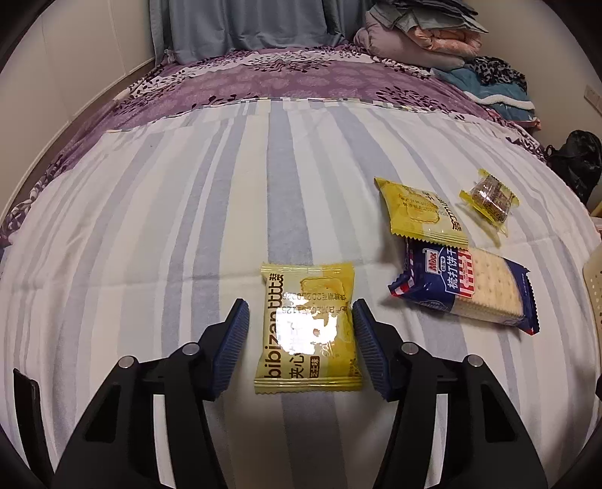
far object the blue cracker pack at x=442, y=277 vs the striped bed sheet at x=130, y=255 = striped bed sheet
